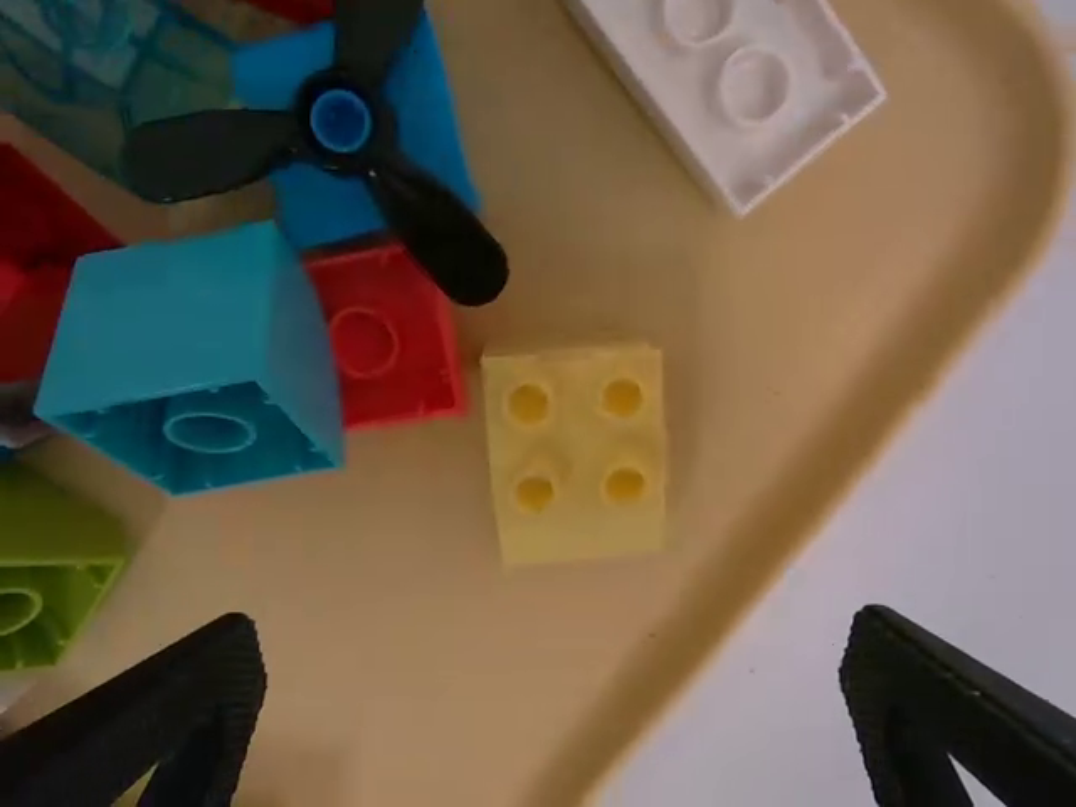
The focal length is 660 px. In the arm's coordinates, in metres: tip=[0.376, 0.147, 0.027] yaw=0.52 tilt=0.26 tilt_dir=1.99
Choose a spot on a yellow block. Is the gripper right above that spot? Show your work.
Yellow block: pixel (579, 454)
Going straight down, the gripper lands at: (550, 551)
Gap right in the picture ≈ 0.005 m
Gap up in the picture ≈ 0.020 m
Picture right, in the arm's axes = (cos(yaw), sin(yaw)) = (cos(0.52), sin(0.52)) = (0.868, 0.497)
Picture up, in the arm's axes = (-sin(yaw), cos(yaw)) = (-0.497, 0.868)
Move = gap right × picture right + gap up × picture up = 0.005 × (0.868, 0.497) + 0.020 × (-0.497, 0.868) = (-0.006, 0.020) m
Target = tip + move = (0.376, 0.147) + (-0.006, 0.020) = (0.370, 0.167) m
Distance to move = √((-0.006)² + 0.020²) = 0.021 m
Lined up (within 0.02 m)? 0.021 ≥ 0.02, so no
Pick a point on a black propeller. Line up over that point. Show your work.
Black propeller: pixel (412, 204)
Going straight down, the gripper lands at: (550, 551)
Gap right in the picture ≈ -0.022 m
Gap up in the picture ≈ 0.064 m
Picture right, in the arm's axes = (cos(yaw), sin(yaw)) = (cos(0.52), sin(0.52)) = (0.868, 0.497)
Picture up, in the arm's axes = (-sin(yaw), cos(yaw)) = (-0.497, 0.868)
Move = gap right × picture right + gap up × picture up = -0.022 × (0.868, 0.497) + 0.064 × (-0.497, 0.868) = (-0.051, 0.045) m
Target = tip + move = (0.376, 0.147) + (-0.051, 0.045) = (0.325, 0.192) m
Distance to move = √((-0.051)² + 0.045²) = 0.068 m
Lined up to begin with (within 0.02 m)? 0.068 ≥ 0.02, so no
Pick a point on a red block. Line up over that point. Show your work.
Red block: pixel (382, 332)
Going straight down, the gripper lands at: (550, 551)
Gap right in the picture ≈ -0.031 m
Gap up in the picture ≈ 0.043 m
Picture right, in the arm's axes = (cos(yaw), sin(yaw)) = (cos(0.52), sin(0.52)) = (0.868, 0.497)
Picture up, in the arm's axes = (-sin(yaw), cos(yaw)) = (-0.497, 0.868)
Move = gap right × picture right + gap up × picture up = -0.031 × (0.868, 0.497) + 0.043 × (-0.497, 0.868) = (-0.048, 0.022) m
Target = tip + move = (0.376, 0.147) + (-0.048, 0.022) = (0.328, 0.169) m
Distance to move = √((-0.048)² + 0.022²) = 0.053 m
Lined up to begin with (within 0.02 m)? 0.053 ≥ 0.02, so no
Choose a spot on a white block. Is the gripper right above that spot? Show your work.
White block: pixel (740, 86)
Going straight down, the gripper lands at: (550, 551)
Gap right in the picture ≈ 0.034 m
Gap up in the picture ≈ 0.085 m
Picture right, in the arm's axes = (cos(yaw), sin(yaw)) = (cos(0.52), sin(0.52)) = (0.868, 0.497)
Picture up, in the arm's axes = (-sin(yaw), cos(yaw)) = (-0.497, 0.868)
Move = gap right × picture right + gap up × picture up = 0.034 × (0.868, 0.497) + 0.085 × (-0.497, 0.868) = (-0.013, 0.091) m
Target = tip + move = (0.376, 0.147) + (-0.013, 0.091) = (0.363, 0.238) m
Distance to move = √((-0.013)² + 0.091²) = 0.092 m
Lined up (within 0.02 m)? 0.092 ≥ 0.02, so no
